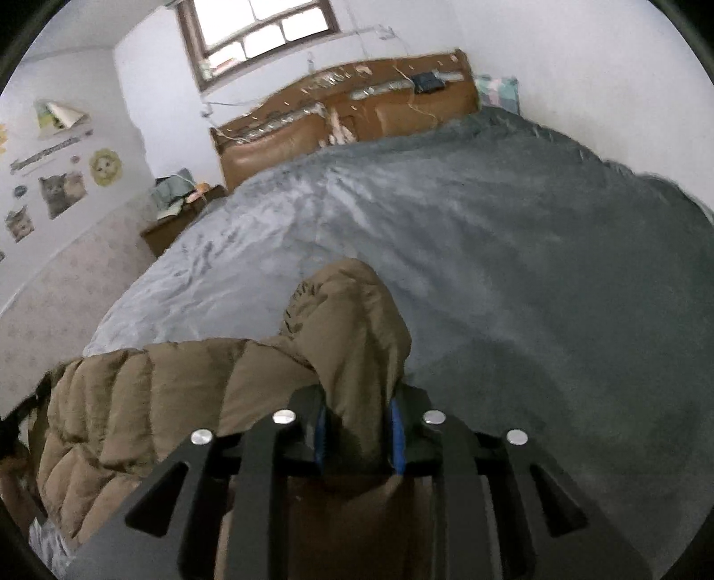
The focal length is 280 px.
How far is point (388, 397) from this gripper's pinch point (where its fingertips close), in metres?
0.035

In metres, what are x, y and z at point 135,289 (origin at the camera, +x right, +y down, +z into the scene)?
(-0.796, -0.024, 0.777)

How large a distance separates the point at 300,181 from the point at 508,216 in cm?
90.4

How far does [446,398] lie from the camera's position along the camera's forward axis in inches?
9.01

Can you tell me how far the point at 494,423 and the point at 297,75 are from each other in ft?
6.730

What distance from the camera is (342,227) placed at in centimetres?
60.7

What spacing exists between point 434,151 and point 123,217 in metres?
2.109

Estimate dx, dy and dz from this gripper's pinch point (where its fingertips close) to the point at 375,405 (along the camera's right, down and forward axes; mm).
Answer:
(6, 2, -36)

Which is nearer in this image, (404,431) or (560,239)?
(404,431)

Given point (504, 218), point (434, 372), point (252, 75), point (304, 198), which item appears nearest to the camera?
point (434, 372)

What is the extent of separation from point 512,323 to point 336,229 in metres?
0.438

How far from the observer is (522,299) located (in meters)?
0.288

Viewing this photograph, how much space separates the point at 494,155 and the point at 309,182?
72.0 cm

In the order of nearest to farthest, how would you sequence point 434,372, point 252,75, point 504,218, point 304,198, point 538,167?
point 434,372 → point 504,218 → point 538,167 → point 304,198 → point 252,75

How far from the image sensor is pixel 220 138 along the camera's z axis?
5.350 feet

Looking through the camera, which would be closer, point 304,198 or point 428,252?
point 428,252

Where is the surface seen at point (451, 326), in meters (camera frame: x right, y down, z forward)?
(0.107, 0.034, 0.295)

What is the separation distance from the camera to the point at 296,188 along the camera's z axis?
1.041 meters

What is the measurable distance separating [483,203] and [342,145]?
1142 mm

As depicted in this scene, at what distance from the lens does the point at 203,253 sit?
2.594 feet

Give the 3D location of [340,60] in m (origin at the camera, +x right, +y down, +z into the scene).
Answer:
(-0.097, -1.550, 1.331)

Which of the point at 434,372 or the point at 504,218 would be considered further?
the point at 504,218

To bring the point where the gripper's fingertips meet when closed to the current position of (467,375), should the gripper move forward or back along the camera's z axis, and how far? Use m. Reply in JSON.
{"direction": "forward", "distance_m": 0.111}

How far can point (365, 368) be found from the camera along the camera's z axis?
0.326 ft

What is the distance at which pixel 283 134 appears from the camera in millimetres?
1546

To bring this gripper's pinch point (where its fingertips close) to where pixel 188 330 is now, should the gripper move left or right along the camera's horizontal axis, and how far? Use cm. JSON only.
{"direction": "left", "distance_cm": 30.8}

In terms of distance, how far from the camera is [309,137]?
1507 millimetres
